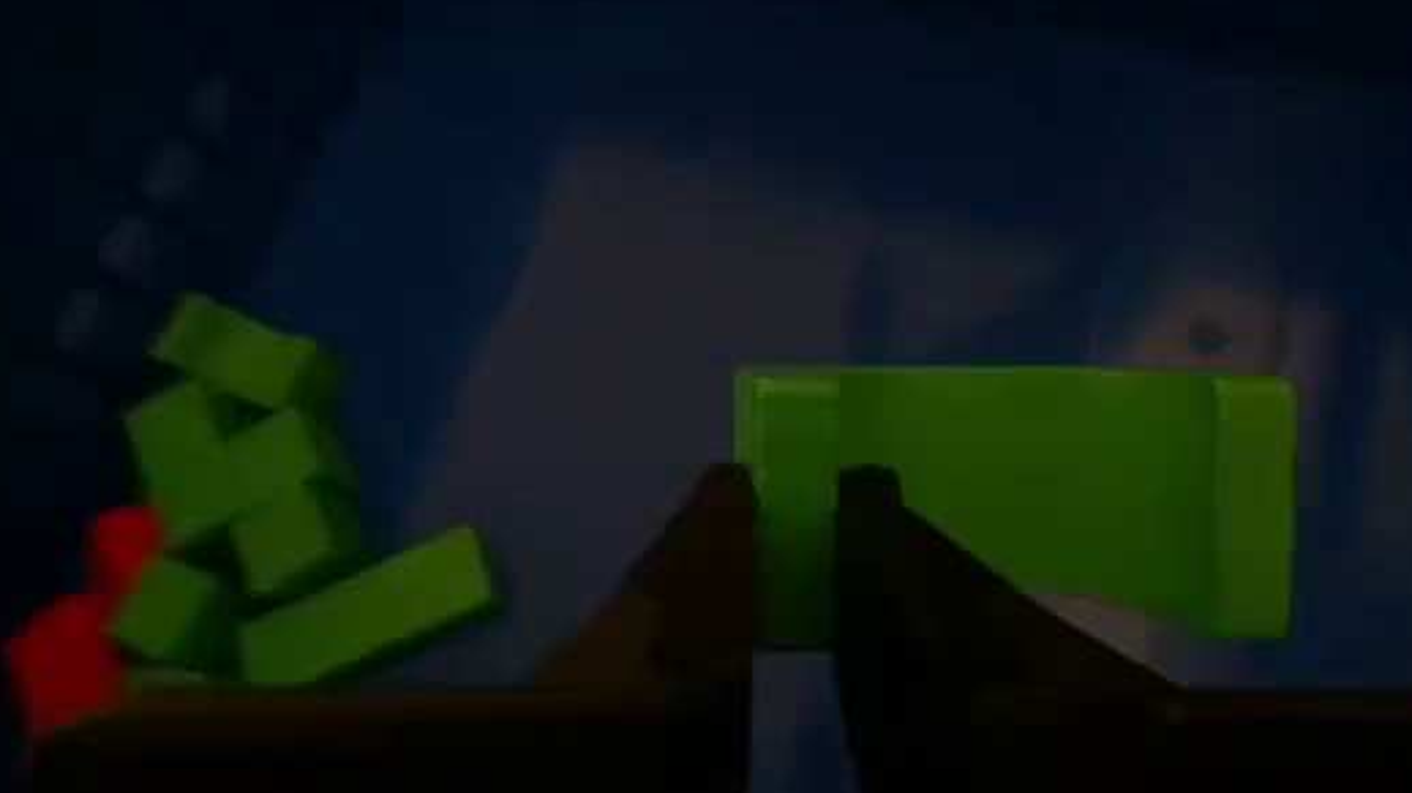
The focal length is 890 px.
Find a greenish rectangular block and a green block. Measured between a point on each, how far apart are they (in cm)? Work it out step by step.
Greenish rectangular block: pixel (173, 625), depth ≈ 28.4 cm
Green block: pixel (410, 598), depth ≈ 29.1 cm
Offset across the image ≈ 7.6 cm
Depth offset = 29.1 − 28.4 = 0.7 cm
Distance = √(offset across the image² + depth offset²) = √(7.6² + 0.7²) = 7.6 cm
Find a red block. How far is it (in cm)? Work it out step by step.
Position in the image: (64, 660)
Opposite edges: (14, 678), (114, 648)
Size in pixels = √((114 − 14)² + (678 − 648)²) = 104 px
Real size ≈ 3.5 cm
Depth = focal length × real size / size in pixels = 890 × 3.5 / 104 = 30.0 cm
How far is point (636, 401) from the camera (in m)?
0.324
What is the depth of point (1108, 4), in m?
0.333
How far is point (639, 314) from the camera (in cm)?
33.7
